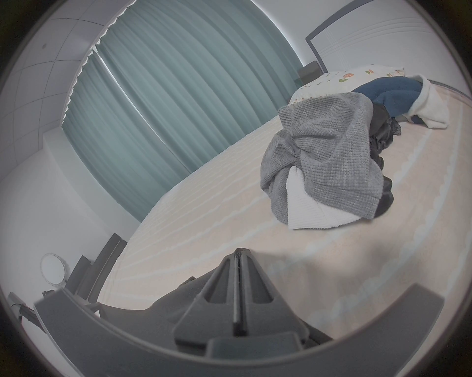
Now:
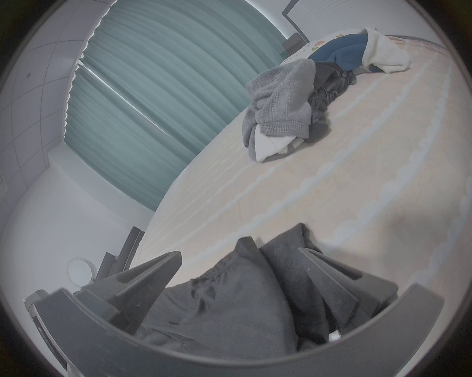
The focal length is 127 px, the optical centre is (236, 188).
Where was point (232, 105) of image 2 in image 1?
[238, 125]
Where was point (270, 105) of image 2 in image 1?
[339, 160]
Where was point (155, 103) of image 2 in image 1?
[159, 109]
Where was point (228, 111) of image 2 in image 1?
[233, 132]
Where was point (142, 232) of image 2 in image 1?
[124, 241]
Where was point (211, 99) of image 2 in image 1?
[217, 115]
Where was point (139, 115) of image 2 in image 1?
[139, 119]
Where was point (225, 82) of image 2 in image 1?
[235, 101]
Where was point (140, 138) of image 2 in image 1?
[136, 143]
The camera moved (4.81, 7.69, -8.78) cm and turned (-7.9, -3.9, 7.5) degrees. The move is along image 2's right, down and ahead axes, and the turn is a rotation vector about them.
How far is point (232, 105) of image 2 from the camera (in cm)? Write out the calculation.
In image 1: (238, 125)
Lens distortion: too large to triangulate
Depth ≈ 111.1 cm
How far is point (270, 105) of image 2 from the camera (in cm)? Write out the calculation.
In image 1: (339, 160)
Lens distortion: too large to triangulate
Depth ≈ 17.7 cm
